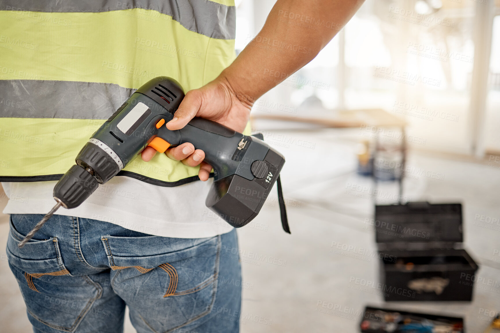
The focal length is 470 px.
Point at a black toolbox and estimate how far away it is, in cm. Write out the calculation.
Pixel: (423, 253)
Opposite edges: (391, 205), (454, 300)
Apparent size = √((454 − 391)² + (300 − 205)²) = 114 px
True size ≈ 46.1 cm
Distance from the camera = focal length × true size ÷ apparent size = 470 × 46.1 ÷ 114 = 190.1 cm
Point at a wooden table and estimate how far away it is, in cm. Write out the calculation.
Pixel: (353, 122)
Opposite edges: (253, 115), (404, 139)
Apparent size = √((404 − 253)² + (139 − 115)²) = 153 px
True size ≈ 87.9 cm
Distance from the camera = focal length × true size ÷ apparent size = 470 × 87.9 ÷ 153 = 270.0 cm
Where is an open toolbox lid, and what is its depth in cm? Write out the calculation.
Pixel: (419, 224)
Opposite edges: (372, 223), (461, 224)
Apparent size = √((461 − 372)² + (224 − 223)²) = 89 px
True size ≈ 36.6 cm
Distance from the camera = focal length × true size ÷ apparent size = 470 × 36.6 ÷ 89 = 193.3 cm
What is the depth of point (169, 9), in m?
0.829
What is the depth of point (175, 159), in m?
0.885
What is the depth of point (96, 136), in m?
0.816
